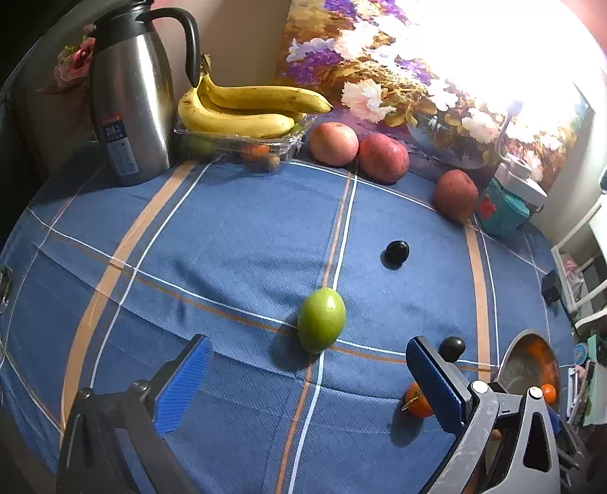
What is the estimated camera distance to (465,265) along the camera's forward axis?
0.879 ft

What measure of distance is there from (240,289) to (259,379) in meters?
0.080

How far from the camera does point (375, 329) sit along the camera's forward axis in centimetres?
20.6

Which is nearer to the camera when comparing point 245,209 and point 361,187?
point 245,209

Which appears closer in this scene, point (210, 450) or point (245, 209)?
point (210, 450)

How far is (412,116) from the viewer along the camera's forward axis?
28.4cm

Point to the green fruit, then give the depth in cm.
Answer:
[320, 320], 17.0 cm

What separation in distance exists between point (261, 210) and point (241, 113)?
0.155m

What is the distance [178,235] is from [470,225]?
42.3 centimetres

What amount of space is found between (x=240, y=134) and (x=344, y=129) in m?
0.144

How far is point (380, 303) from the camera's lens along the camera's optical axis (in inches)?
8.67

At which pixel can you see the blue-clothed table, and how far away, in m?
(236, 227), 0.237 m

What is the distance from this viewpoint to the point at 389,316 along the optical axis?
0.703 feet

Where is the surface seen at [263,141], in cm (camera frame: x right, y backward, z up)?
(-5.0, -23.7, 14.4)

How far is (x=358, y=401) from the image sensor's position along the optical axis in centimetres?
17.0

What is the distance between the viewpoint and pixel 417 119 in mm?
285

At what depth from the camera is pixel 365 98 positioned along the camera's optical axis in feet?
0.927

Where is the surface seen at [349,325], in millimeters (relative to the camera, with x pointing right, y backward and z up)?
(38, -204, -52)
